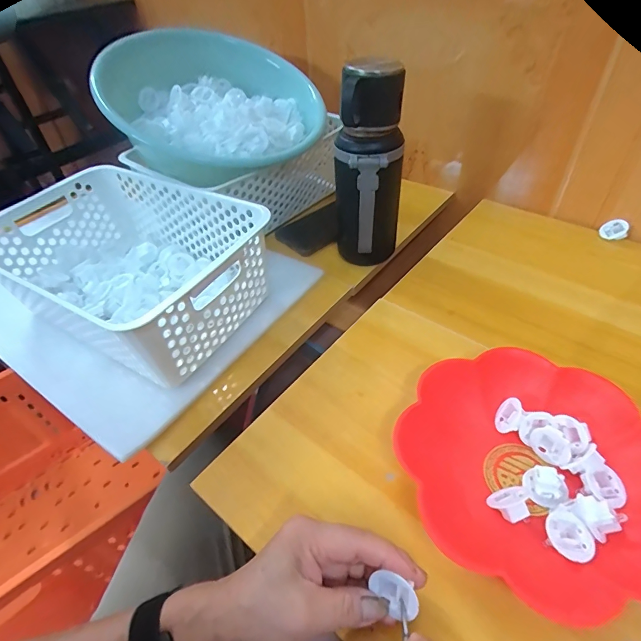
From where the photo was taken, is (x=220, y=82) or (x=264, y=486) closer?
(x=264, y=486)

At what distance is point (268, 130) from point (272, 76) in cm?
15.9

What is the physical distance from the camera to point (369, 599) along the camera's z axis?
25.6 cm

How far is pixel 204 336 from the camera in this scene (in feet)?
1.334

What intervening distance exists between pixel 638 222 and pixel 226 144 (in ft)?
1.834

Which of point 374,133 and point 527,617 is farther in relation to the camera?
point 374,133

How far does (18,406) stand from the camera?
0.747 metres

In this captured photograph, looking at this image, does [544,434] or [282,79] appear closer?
[544,434]

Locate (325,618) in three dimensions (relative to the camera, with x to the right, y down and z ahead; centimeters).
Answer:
(0.3, 17.7, 23.9)

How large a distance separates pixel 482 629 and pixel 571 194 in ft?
1.817

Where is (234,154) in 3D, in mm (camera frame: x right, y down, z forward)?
(-113, -217, 523)

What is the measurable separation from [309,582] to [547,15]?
0.639 m

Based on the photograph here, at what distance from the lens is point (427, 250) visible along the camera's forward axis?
1.861 feet

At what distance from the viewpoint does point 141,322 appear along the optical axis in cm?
32.4

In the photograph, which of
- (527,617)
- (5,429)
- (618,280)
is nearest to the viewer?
(527,617)

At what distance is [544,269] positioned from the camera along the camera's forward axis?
537 millimetres

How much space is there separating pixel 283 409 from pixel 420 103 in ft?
1.845

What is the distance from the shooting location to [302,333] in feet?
1.548

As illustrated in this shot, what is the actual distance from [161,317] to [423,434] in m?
0.243

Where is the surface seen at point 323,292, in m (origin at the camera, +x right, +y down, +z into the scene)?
(0.003, -0.036, 0.513)

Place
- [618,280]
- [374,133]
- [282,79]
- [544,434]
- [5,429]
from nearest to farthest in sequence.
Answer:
[544,434] → [374,133] → [618,280] → [282,79] → [5,429]

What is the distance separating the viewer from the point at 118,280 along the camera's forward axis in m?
0.495

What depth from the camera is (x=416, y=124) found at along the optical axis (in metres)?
0.682
